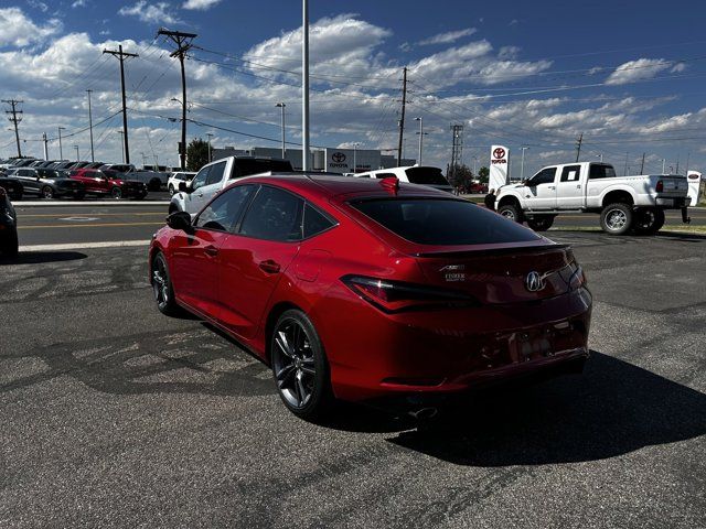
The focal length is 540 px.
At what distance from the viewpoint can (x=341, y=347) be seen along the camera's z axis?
294 centimetres

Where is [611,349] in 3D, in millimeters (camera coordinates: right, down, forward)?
(2346, 775, 4879)

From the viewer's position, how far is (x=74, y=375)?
4.05 metres

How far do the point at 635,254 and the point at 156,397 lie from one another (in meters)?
10.8

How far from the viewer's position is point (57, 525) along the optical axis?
2.33 meters

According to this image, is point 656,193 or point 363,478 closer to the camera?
point 363,478

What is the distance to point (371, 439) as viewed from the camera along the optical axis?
124 inches

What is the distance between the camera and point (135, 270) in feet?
27.9

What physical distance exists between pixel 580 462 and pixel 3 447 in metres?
3.16

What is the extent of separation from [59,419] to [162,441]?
77 centimetres

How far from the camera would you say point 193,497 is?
2545 mm

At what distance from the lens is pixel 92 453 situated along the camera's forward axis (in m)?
2.93

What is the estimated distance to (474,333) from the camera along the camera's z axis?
2754 millimetres

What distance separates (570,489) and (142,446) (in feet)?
7.49

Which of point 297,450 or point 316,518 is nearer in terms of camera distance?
point 316,518

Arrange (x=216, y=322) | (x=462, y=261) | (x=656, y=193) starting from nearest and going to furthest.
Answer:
(x=462, y=261) → (x=216, y=322) → (x=656, y=193)

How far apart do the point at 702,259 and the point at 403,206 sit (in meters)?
10.1

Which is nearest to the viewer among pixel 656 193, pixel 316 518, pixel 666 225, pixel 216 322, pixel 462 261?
pixel 316 518

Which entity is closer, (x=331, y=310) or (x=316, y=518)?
(x=316, y=518)

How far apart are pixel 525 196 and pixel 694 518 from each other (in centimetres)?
1566

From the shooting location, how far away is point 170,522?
7.72ft

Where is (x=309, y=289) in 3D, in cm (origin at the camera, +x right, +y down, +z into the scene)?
(-26, 15, 315)

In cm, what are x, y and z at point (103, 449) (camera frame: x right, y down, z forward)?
(-138, 102, 298)
